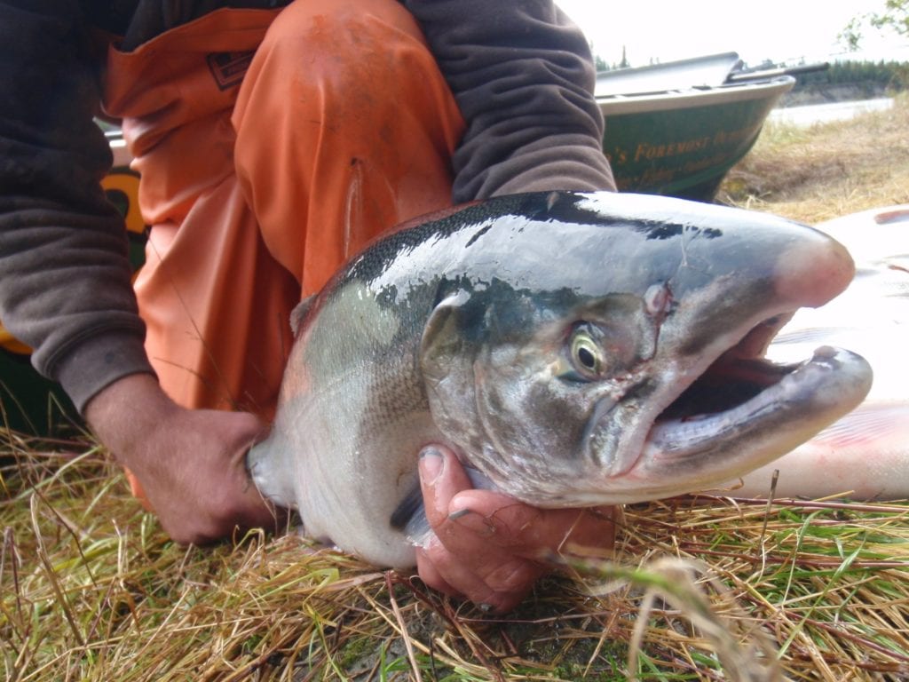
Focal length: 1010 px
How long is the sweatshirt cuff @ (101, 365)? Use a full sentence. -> Physically, the sweatshirt cuff @ (101, 365) is about 9.0 cm in length.
